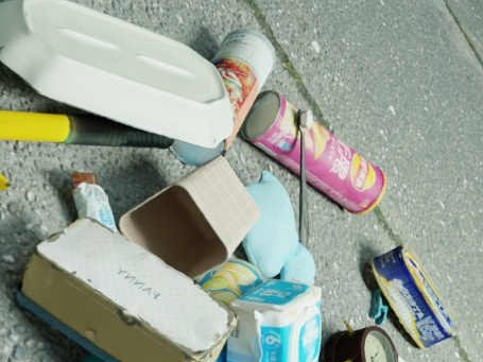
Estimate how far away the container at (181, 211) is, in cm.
96.8
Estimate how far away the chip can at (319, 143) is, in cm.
123.3
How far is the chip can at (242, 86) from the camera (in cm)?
112.3
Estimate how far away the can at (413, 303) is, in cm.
128.6
